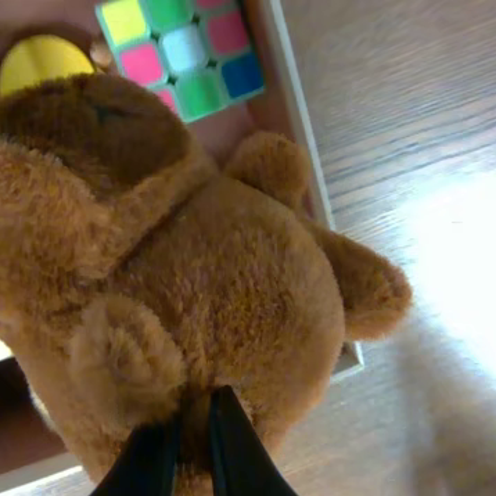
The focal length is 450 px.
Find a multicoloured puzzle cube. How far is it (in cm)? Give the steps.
Location: (179, 43)
Edges: (121, 72), (246, 25)
Apparent span = √((246 − 121)² + (72 − 25)²) = 134 px
Real span ≈ 5.5 cm
Distance from the camera = focal length × real span / apparent span = 450 × 5.5 / 134 = 18.5 cm
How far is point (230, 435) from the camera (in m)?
0.071
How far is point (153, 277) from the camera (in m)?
0.085
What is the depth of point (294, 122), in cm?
17.3
